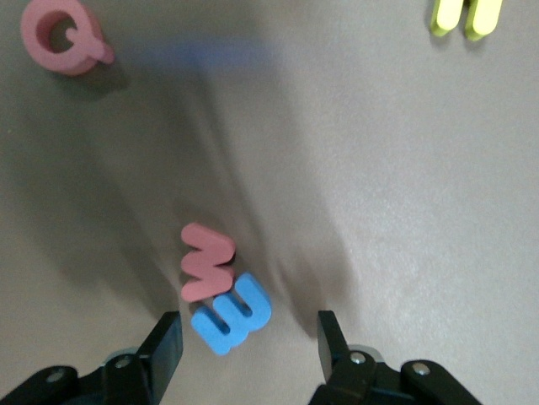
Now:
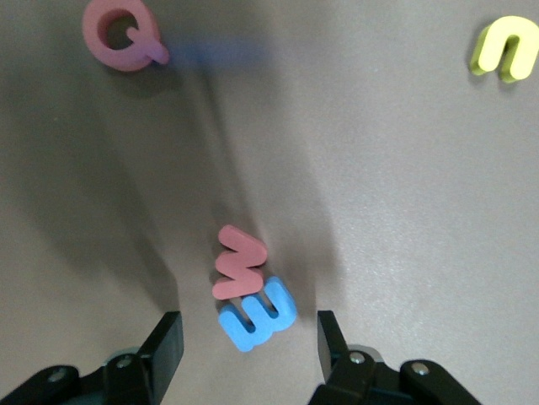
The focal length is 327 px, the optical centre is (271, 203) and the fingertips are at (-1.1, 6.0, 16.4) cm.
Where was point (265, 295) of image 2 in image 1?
[236, 294]
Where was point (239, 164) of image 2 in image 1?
[206, 161]
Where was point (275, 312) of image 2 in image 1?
[249, 311]
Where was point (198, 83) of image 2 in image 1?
[149, 78]
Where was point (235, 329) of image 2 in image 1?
[209, 331]
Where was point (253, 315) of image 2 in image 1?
[226, 316]
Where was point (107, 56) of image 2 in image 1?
[49, 61]
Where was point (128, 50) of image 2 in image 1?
[69, 52]
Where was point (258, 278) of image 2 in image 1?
[226, 276]
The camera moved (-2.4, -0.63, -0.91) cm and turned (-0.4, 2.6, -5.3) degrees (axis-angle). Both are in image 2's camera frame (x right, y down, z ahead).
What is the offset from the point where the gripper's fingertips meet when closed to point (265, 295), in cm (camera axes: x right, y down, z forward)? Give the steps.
Same point in image 1: (236, 294)
Lens distortion: small
With the camera's turn undone = (236, 294) rotated by (0.4, -2.6, 5.3) degrees = (213, 288)
Parallax in x = 213 - 265 = -52 px
Pixels from centre = 213 - 271 = -58 px
Depth = (focal length × move right - pixels from centre × move ahead) / parallax = (327 × (-2.4) - (-58) × (-0.91)) / (-52) = (-784.8 - 52.78) / (-52) = -837.58 / (-52) = 16.1 cm
Right of the camera = (x - centre x) × depth / focal length = (265 - 271) × 16.1 / 327 = -0.3 cm
Down from the camera = (y - centre y) × depth / focal length = (295 - 203) × 16.1 / 327 = 4.5 cm
From the fingertips = (right, down, depth) - fingertips = (-0.3, 4.5, 16.1) - (-1.1, 6.0, 16.4) = (0.8, -1.5, -0.3) cm
Between the fingers? maybe
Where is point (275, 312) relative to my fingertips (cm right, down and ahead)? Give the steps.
Same point in image 1: (249, 311)
Lens distortion: small
With the camera's turn undone = (249, 311) rotated by (0.4, -2.6, 5.3) degrees = (224, 306)
Parallax in x = 224 - 275 = -51 px
Pixels from centre = 224 - 271 = -47 px
Depth = (focal length × move right - pixels from centre × move ahead) / parallax = (327 × (-2.4) - (-47) × (-0.91)) / (-51) = (-784.8 - 42.77) / (-51) = -827.57 / (-51) = 16.2 cm
Right of the camera = (x - centre x) × depth / focal length = (275 - 271) × 16.2 / 327 = 0.2 cm
Down from the camera = (y - centre y) × depth / focal length = (312 - 203) × 16.2 / 327 = 5.4 cm
From the fingertips = (right, down, depth) - fingertips = (0.2, 5.4, 16.2) - (-1.1, 6.0, 16.4) = (1.3, -0.6, -0.2) cm
Between the fingers? yes
